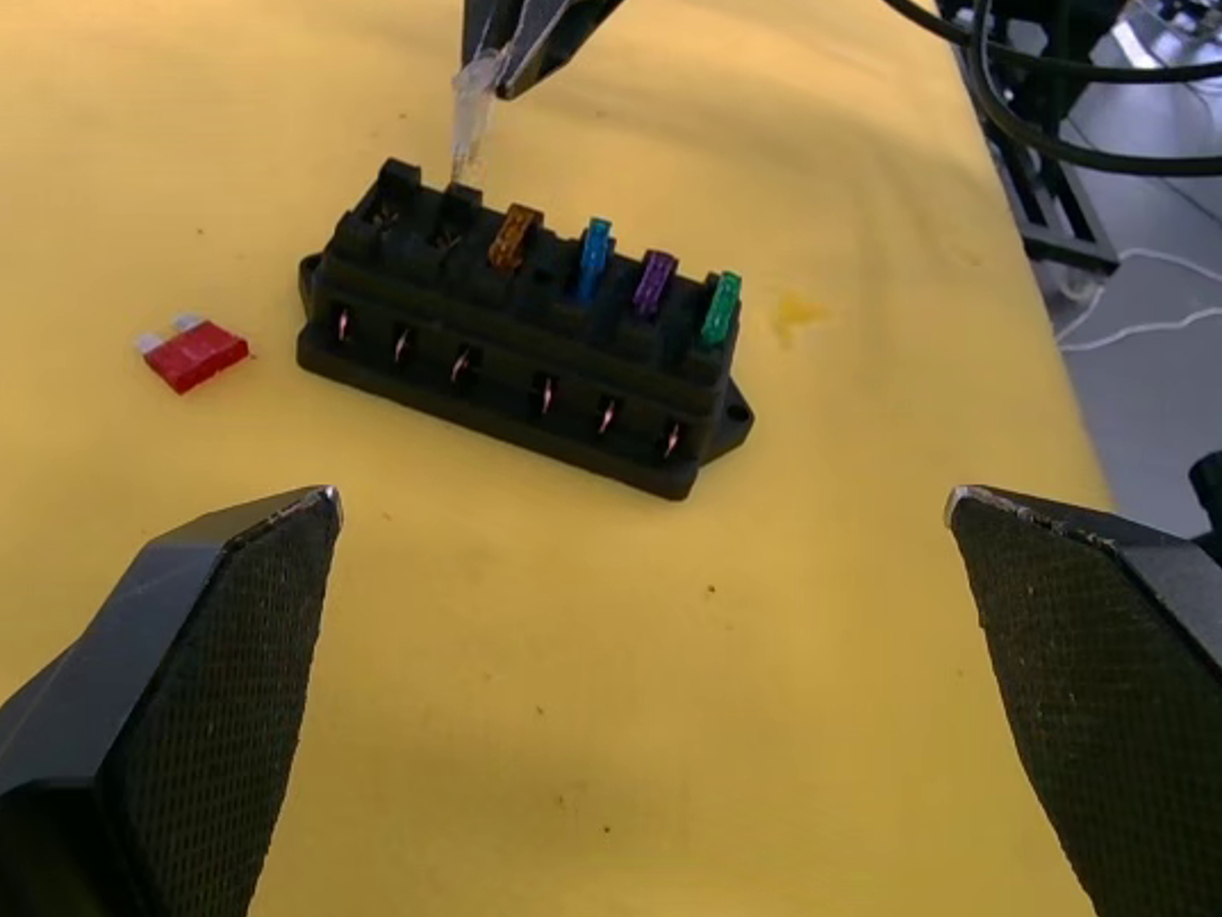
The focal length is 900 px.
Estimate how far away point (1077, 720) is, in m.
0.08
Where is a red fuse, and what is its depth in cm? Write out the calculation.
Location: (199, 351)
Endpoints: (153, 369), (225, 330)
Apparent span = sqrt((225 - 153)^2 + (369 - 330)^2) = 82 px
Actual span ≈ 1.8 cm
Distance = focal length * actual span / apparent span = 900 * 1.8 / 82 = 19.8 cm
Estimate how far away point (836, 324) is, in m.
0.26
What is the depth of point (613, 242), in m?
0.21
